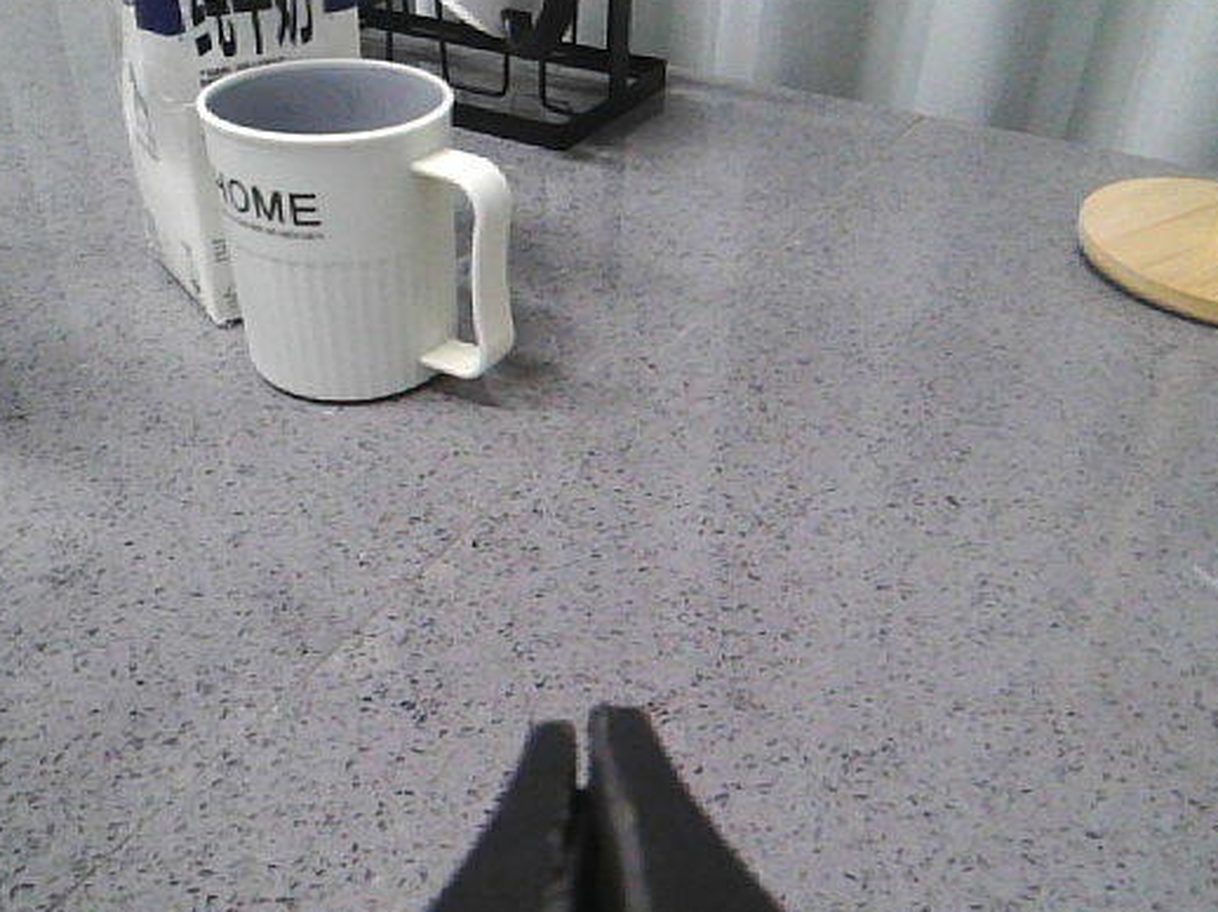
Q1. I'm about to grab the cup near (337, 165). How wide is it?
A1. My estimate is 9.1 cm.

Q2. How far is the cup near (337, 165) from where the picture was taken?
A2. About 33.6 cm.

